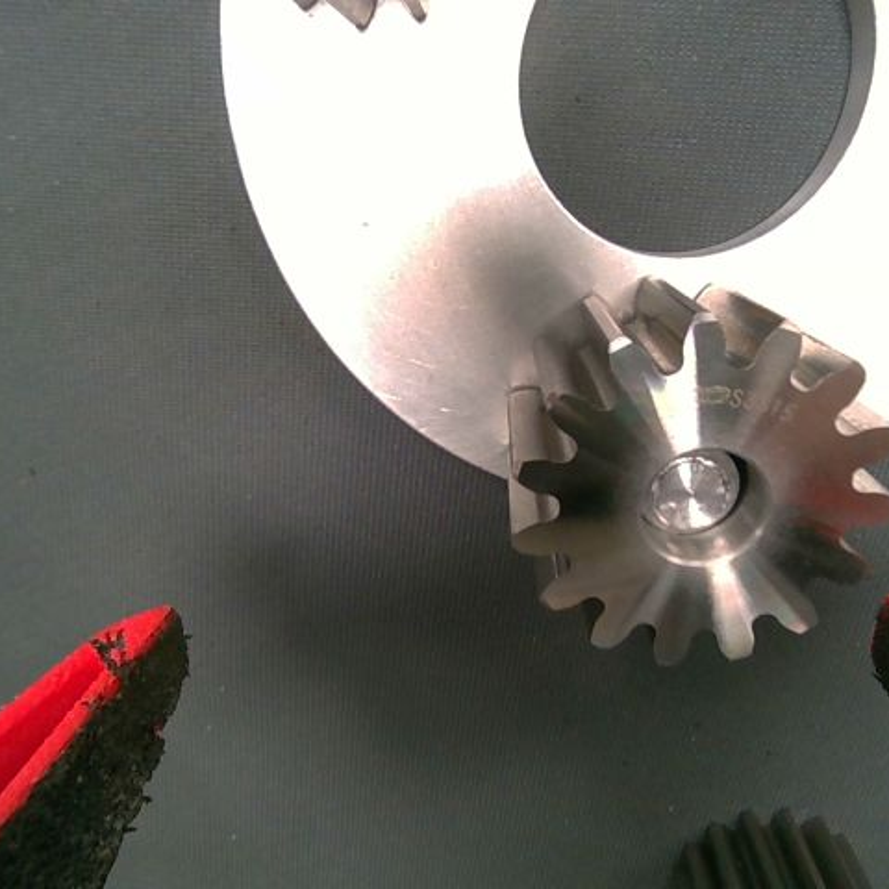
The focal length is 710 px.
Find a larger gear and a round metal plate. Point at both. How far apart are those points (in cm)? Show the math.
Larger gear: pixel (691, 445), depth ≈ 8.9 cm
Round metal plate: pixel (425, 245), depth ≈ 10.9 cm
Difference in the image plane ≈ 4.6 cm
Depth difference = 10.9 − 8.9 = 2.0 cm
Straight-line distance = √(difference in the image plane² + depth difference²) = √(4.6² + 2.0²) = 5.0 cm
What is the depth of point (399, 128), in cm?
10.3
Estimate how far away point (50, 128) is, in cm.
11.1
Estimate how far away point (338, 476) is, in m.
0.133
